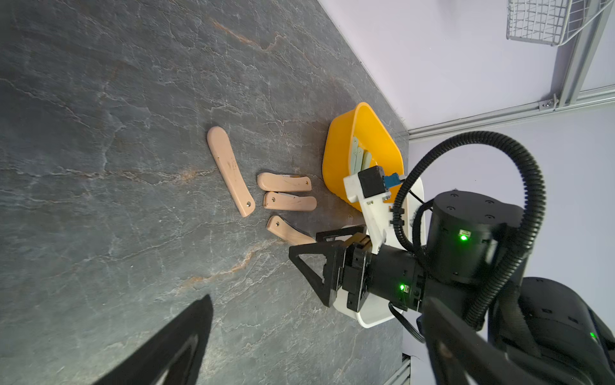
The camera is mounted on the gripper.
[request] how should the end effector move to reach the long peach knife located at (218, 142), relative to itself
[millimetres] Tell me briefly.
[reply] About 99 millimeters left, 25 millimeters up and 169 millimeters forward.
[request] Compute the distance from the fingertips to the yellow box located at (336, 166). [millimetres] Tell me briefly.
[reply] Around 273 millimeters to the yellow box located at (336, 166).
